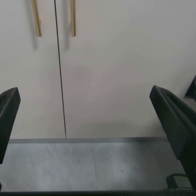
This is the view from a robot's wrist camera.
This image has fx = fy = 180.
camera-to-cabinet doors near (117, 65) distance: 19.7 inches
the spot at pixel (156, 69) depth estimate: 20.9 inches
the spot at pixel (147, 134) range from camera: 29.7 inches
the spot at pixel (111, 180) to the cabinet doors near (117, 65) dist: 18.6 inches
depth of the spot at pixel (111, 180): 28.1 inches
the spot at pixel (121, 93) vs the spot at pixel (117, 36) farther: the spot at pixel (121, 93)
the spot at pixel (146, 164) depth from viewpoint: 30.8 inches
